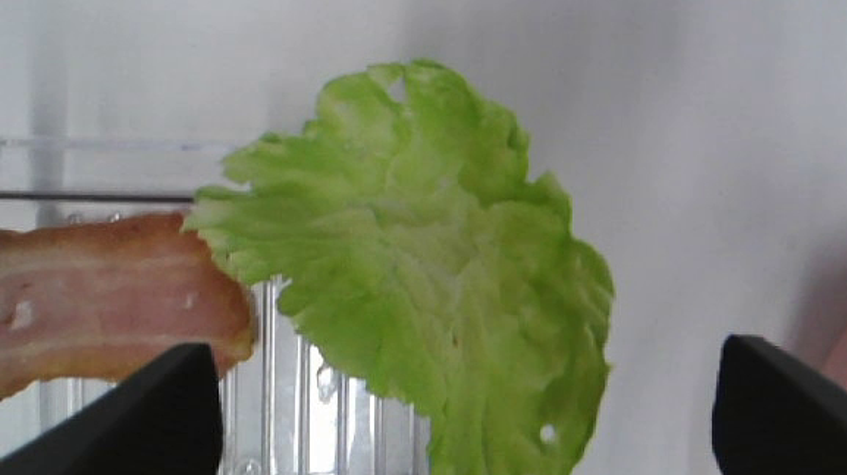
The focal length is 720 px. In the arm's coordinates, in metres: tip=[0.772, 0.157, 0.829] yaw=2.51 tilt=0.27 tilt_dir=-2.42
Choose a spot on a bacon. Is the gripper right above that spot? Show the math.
Bacon: pixel (99, 298)
Going straight down, the gripper lands at: (450, 314)
Gap right in the image ≈ -0.097 m
Gap up in the image ≈ -0.006 m, ignoring height (the point only appears above the landing spot because of the viewpoint)
Image right, in the arm's axes = (cos(yaw), sin(yaw)) = (cos(2.51), sin(2.51)) = (-0.807, 0.590)
Image up, in the arm's axes = (-sin(yaw), cos(yaw)) = (-0.590, -0.807)
Move = gap right × image right + gap up × image up = -0.097 × (-0.807, 0.590) + (-0.006) × (-0.590, -0.807) = (0.082, -0.052) m
New position = tip + move = (0.772, 0.157) + (0.082, -0.052) = (0.854, 0.105) m
Distance to move = √(0.082² + (-0.052)²) = 0.097 m
Lined up (within 0.02 m)? 0.097 ≥ 0.02, so no
